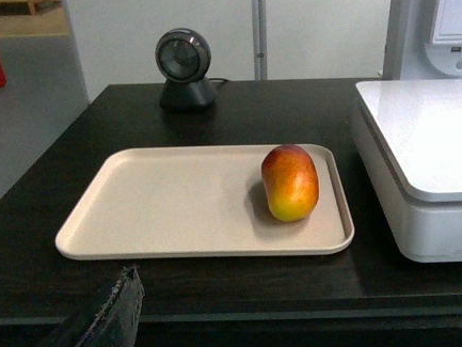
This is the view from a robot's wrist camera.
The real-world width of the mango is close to 2.3 inches.
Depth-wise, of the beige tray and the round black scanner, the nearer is the beige tray.
